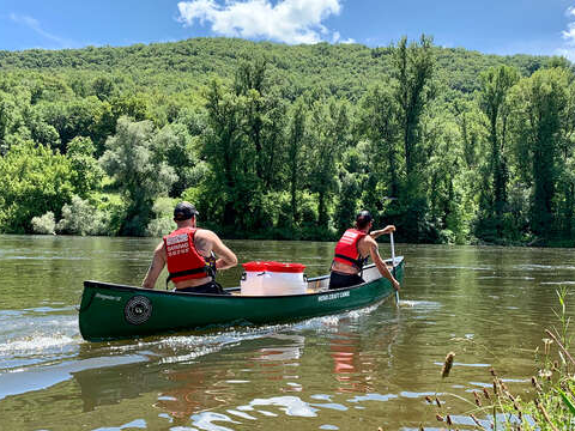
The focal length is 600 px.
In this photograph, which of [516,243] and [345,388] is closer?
[345,388]

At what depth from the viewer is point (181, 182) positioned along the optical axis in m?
52.7

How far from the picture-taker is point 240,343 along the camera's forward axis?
7.94 metres

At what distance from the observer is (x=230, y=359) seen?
6899 mm

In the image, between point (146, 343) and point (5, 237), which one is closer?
point (146, 343)

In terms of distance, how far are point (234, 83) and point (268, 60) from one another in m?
3.47

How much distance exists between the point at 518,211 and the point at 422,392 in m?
41.9

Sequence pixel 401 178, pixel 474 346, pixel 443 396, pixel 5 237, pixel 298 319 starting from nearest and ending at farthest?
pixel 443 396 < pixel 474 346 < pixel 298 319 < pixel 5 237 < pixel 401 178

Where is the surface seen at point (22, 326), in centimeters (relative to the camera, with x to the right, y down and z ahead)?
(-371, 155, 859)

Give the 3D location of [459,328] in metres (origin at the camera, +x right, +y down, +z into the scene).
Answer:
(2.65, 1.74, 9.05)

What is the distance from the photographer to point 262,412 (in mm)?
4882

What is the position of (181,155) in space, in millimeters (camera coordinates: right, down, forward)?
(-9292, -5322, 53078)

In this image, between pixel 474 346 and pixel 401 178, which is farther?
pixel 401 178

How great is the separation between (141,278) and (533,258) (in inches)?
778

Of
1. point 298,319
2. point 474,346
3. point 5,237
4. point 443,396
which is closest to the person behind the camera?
point 443,396

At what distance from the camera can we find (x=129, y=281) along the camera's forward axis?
46.3 ft

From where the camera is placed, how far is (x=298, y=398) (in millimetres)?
5323

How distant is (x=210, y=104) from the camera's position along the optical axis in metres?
46.2

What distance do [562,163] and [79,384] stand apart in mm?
45060

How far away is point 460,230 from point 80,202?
2848 centimetres

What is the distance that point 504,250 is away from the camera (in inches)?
1352

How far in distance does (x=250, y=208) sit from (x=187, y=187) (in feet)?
31.3

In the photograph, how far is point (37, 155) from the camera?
53.9 m
